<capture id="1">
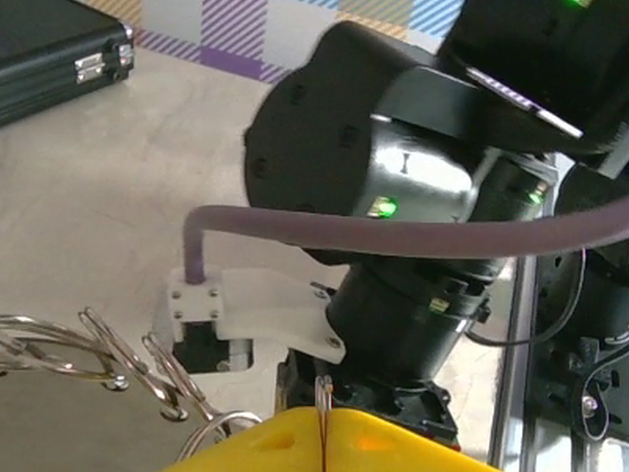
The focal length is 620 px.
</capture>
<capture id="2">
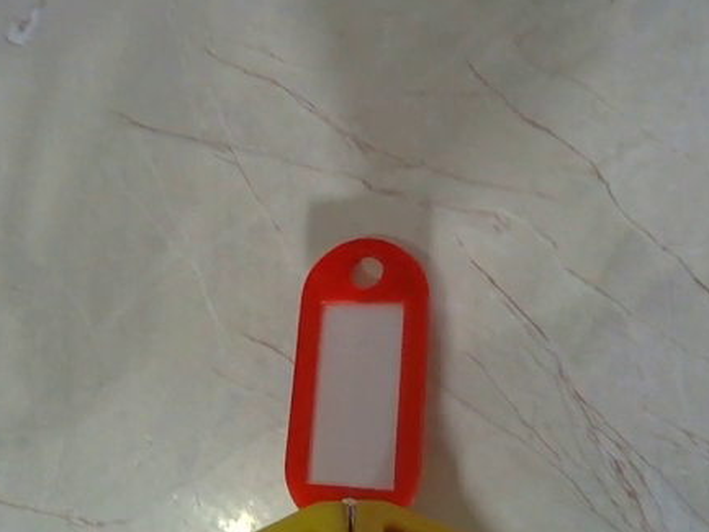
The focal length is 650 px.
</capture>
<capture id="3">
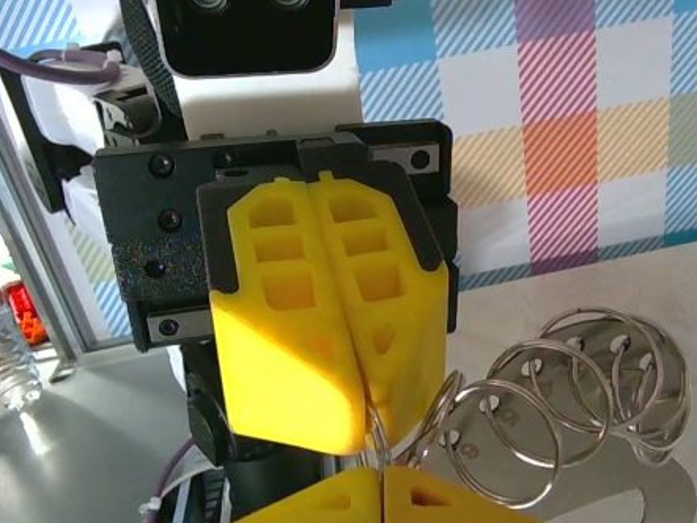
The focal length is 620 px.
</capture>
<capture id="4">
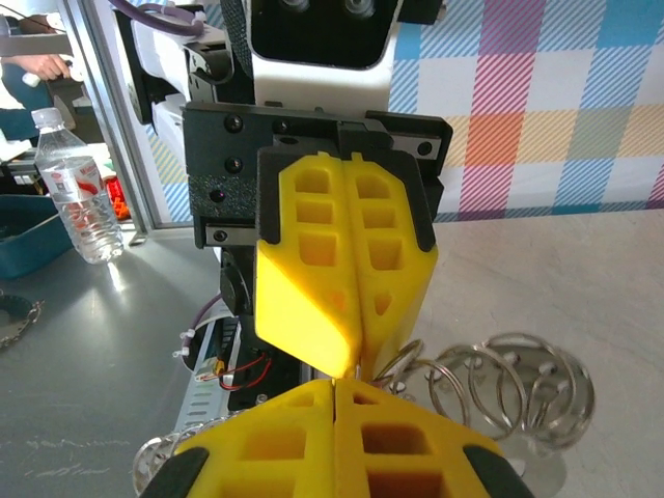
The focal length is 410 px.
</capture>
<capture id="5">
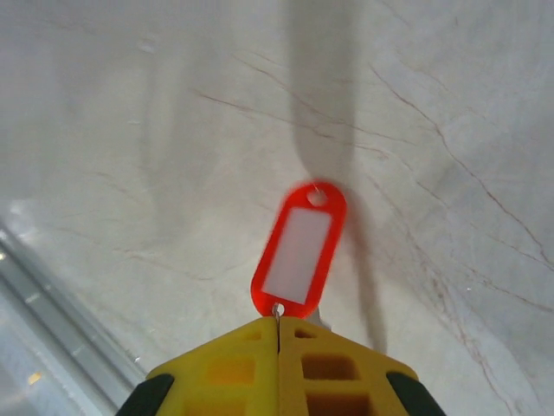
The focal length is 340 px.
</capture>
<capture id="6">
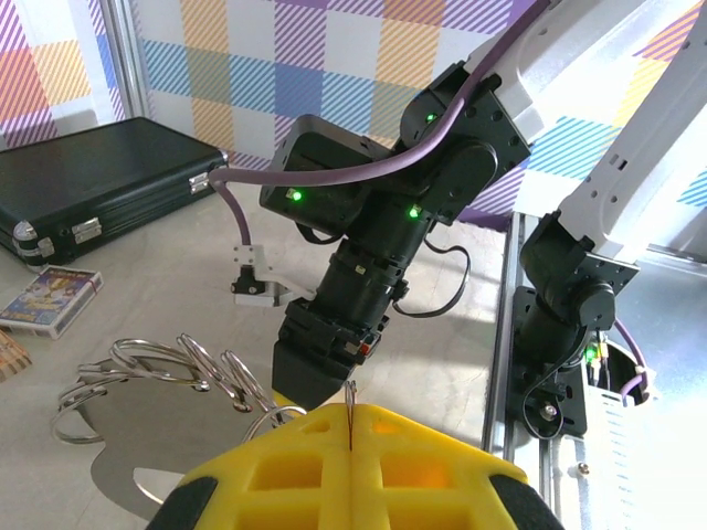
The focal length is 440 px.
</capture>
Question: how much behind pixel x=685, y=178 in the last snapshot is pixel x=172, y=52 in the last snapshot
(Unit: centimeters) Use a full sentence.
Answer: The distance from the camera to pixel x=172, y=52 in the last snapshot exceeds that to pixel x=685, y=178 in the last snapshot by 47.0 centimetres.

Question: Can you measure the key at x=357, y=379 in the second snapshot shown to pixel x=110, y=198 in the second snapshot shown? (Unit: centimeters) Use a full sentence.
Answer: From the key at x=357, y=379 in the second snapshot shown to pixel x=110, y=198 in the second snapshot shown it is 6.2 centimetres.

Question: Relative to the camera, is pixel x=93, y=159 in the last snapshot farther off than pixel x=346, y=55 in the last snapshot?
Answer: Nope.

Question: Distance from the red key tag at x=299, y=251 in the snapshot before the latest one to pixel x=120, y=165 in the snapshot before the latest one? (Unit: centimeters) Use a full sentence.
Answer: The distance from pixel x=120, y=165 in the snapshot before the latest one to the red key tag at x=299, y=251 in the snapshot before the latest one is 10.9 centimetres.

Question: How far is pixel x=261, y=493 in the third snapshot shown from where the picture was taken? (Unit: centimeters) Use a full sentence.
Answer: From where the picture was taken, pixel x=261, y=493 in the third snapshot shown is about 40.6 centimetres away.

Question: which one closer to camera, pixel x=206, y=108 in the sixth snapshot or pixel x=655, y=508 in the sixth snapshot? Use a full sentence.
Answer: In the comparison between pixel x=206, y=108 in the sixth snapshot and pixel x=655, y=508 in the sixth snapshot, the closer to the camera is pixel x=655, y=508 in the sixth snapshot.

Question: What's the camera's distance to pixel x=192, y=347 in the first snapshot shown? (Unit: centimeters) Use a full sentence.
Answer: Seen from the camera, pixel x=192, y=347 in the first snapshot shown lies at a depth of 24.6 centimetres.

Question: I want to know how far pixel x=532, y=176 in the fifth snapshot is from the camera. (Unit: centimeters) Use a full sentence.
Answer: The range from the camera to pixel x=532, y=176 in the fifth snapshot is 8.9 centimetres.

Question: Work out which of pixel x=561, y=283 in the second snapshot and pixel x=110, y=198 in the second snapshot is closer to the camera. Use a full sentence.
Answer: For pixel x=561, y=283 in the second snapshot versus pixel x=110, y=198 in the second snapshot, closer to the camera is pixel x=561, y=283 in the second snapshot.

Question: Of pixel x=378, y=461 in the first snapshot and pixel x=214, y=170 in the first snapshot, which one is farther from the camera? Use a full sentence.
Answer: Of the two, pixel x=214, y=170 in the first snapshot and pixel x=378, y=461 in the first snapshot, the farther is pixel x=214, y=170 in the first snapshot.

